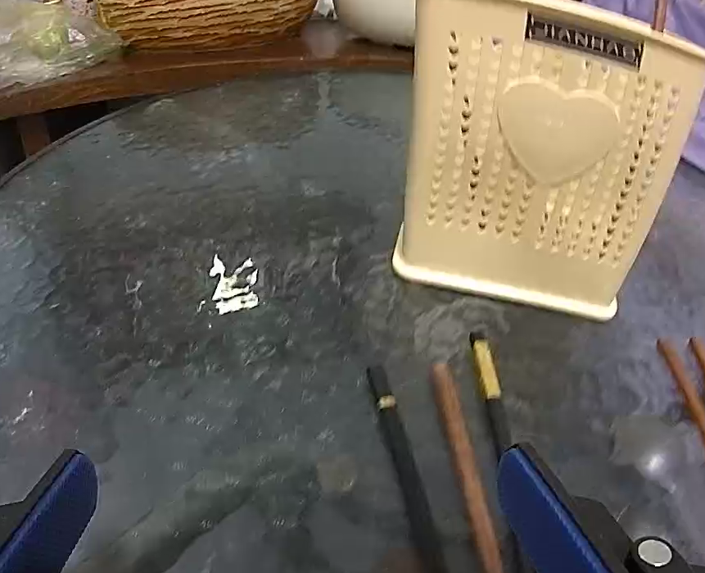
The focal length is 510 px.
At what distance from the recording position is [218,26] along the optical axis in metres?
0.647

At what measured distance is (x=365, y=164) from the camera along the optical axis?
0.393 meters

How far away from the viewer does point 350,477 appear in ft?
0.588

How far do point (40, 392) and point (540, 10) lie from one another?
27.3 centimetres

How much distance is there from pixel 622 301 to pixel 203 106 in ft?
1.425

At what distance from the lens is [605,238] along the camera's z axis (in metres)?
0.233

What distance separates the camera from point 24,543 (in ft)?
0.215

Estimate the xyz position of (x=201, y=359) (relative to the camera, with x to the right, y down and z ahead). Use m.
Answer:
(-0.068, 0.033, 0.219)

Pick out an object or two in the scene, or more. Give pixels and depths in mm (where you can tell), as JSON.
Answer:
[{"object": "cream perforated utensil holder", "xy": [534, 165], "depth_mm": 218}, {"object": "wicker bowl", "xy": [210, 1], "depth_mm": 610}, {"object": "round glass table", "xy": [153, 263]}]

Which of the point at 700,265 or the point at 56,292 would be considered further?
the point at 700,265

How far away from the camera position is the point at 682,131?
188 mm

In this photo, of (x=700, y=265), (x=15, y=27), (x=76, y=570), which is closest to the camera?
(x=76, y=570)

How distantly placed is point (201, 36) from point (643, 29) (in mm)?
652

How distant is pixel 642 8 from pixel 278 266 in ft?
3.463

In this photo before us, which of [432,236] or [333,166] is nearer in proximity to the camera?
[432,236]

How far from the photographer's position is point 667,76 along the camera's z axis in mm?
174

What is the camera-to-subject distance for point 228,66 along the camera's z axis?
640mm

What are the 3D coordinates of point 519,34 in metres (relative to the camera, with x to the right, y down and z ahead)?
(0.071, -0.104, 0.182)
